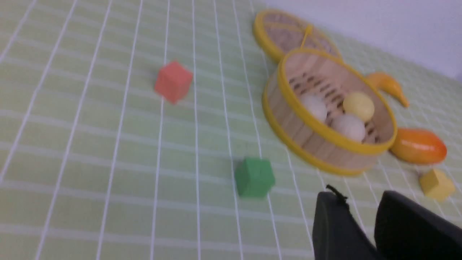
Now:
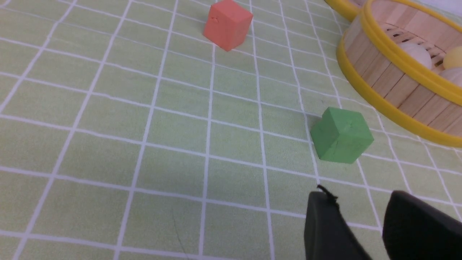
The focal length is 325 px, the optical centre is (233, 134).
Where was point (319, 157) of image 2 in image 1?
[240, 195]
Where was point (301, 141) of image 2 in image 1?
[227, 183]
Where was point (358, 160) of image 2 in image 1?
[268, 196]
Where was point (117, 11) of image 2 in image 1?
[82, 72]
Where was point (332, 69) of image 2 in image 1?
[257, 114]
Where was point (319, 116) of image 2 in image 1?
[242, 161]
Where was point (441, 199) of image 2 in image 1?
hidden
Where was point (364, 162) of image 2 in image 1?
[273, 197]
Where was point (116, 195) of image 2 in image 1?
[90, 238]
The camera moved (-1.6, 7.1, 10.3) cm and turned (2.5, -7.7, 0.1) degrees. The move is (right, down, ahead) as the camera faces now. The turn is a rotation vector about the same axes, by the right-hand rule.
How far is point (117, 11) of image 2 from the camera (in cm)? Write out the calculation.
Match in image 1: (82, 72)
Lens distortion: small
With the camera's turn undone = (82, 72) rotated by (-2.5, 7.7, -0.1) degrees = (133, 90)
Shift in y = 90 − 11 = 79 px
Pixels from centre = 90 − 134 = -44 px
Depth = (focal length × move down − pixels from centre × move ahead) / shift = (325 × 7.1 − (-44) × 10.3) / 79 = (2307.5 − (-453.2)) / 79 = 2760.7 / 79 = 34.9 cm
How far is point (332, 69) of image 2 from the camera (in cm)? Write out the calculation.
Match in image 1: (257, 114)
Lens distortion: small
With the camera's turn undone = (257, 114) rotated by (-2.5, 7.7, -0.1) degrees = (302, 128)
Shift in y = 128 − 69 = 59 px
Pixels from centre = 128 − 134 = -6 px
Depth = (focal length × move down − pixels from centre × move ahead) / shift = (325 × 7.1 − (-6) × 10.3) / 59 = (2307.5 − (-61.8)) / 59 = 2369.3 / 59 = 40.2 cm
